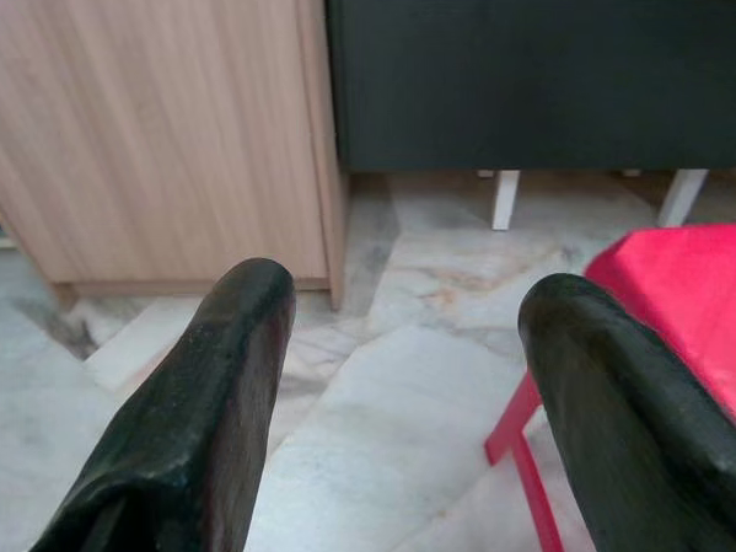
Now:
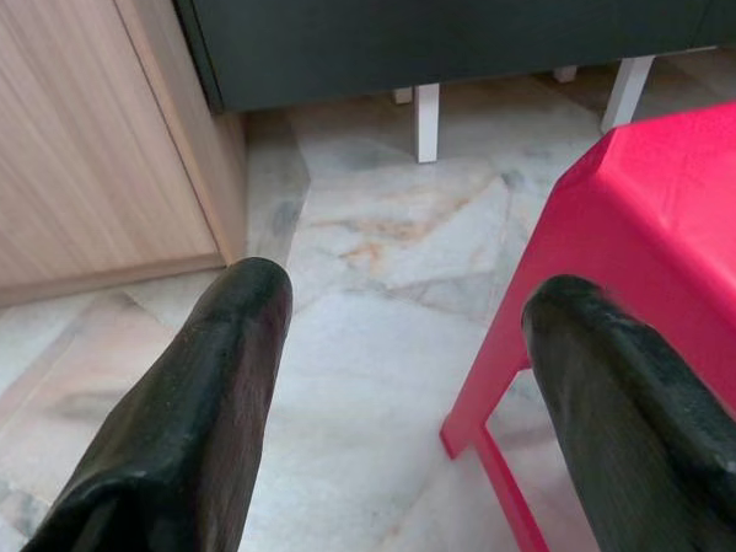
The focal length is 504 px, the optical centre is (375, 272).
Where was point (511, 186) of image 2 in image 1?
[571, 260]
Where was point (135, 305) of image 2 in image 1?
hidden
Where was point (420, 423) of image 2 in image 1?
[471, 436]
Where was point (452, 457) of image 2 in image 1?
[492, 464]
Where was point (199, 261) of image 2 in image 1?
[308, 282]
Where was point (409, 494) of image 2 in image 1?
[456, 489]
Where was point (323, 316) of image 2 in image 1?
[401, 341]
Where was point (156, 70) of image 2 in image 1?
[321, 141]
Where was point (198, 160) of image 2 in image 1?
[330, 206]
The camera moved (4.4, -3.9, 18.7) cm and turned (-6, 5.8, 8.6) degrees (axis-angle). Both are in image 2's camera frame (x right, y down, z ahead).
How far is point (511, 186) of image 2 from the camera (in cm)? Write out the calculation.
Match in image 1: (571, 260)
Lens distortion: small
Corrected for the turn = (571, 260) rotated by (6, -5.8, -8.6) degrees = (508, 183)
Shift in x = 508 - 511 = -3 px, too small to triangulate
Estimated depth ≈ 96.8 cm
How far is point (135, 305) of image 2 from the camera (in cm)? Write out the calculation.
Match in image 1: hidden, so can't triangulate
Estimated depth ≈ 80.9 cm
